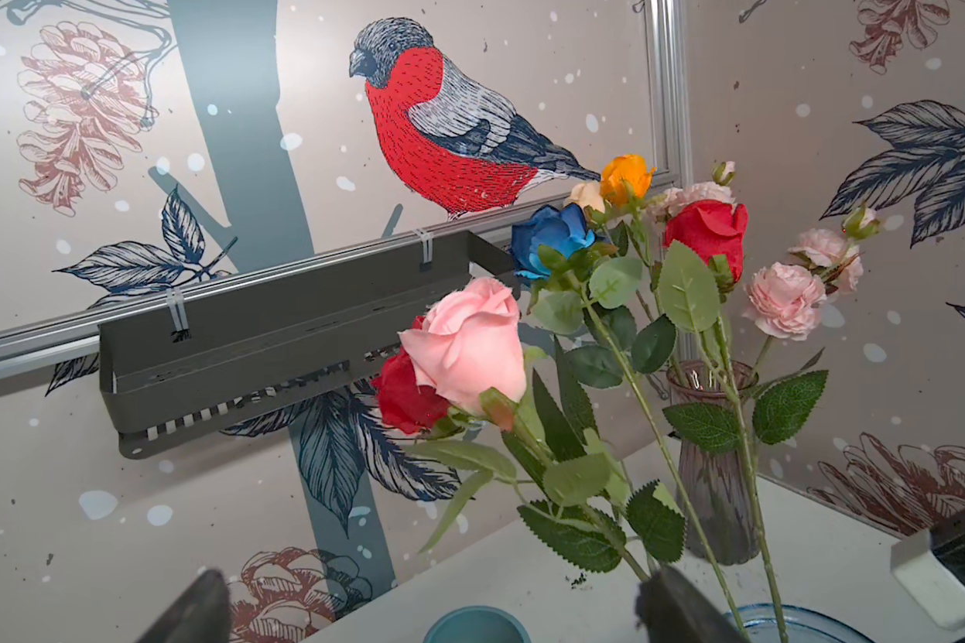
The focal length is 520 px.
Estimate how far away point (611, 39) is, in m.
0.780
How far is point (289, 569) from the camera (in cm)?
64.7
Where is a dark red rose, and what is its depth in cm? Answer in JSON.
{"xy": [708, 224], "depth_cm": 34.6}
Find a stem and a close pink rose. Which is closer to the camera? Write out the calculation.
Stem: at (610, 340), depth ~ 35.9 cm
Close pink rose: at (465, 353), depth ~ 22.7 cm
Comparison: 22.7 < 35.9
Closer to the camera: close pink rose
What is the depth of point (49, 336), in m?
0.473
